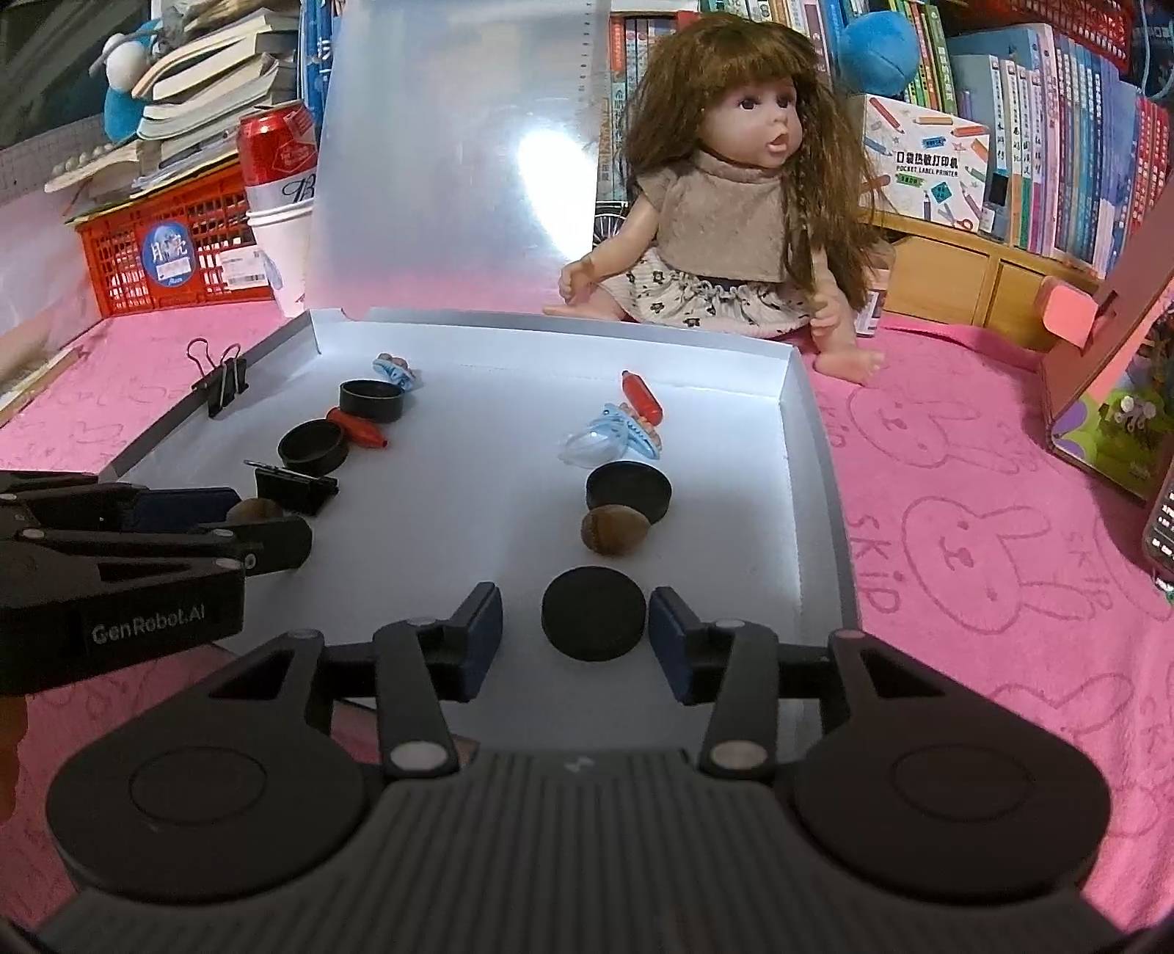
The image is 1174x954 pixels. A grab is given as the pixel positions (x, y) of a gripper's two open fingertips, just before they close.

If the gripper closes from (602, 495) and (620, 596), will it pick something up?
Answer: No

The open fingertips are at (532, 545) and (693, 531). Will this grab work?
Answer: Yes

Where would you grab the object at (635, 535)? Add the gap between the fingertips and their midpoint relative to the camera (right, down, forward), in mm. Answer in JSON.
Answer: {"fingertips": [[540, 536], [686, 550]], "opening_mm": 53, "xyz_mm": [12, 28, 196]}

